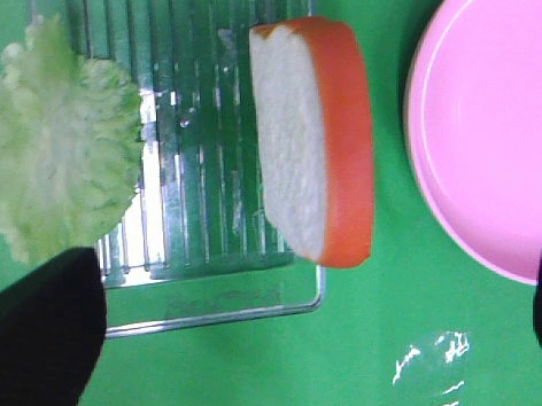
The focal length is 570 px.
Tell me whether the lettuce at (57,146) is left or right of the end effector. Left.
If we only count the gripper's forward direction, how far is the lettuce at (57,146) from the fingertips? Approx. 0.155 meters.
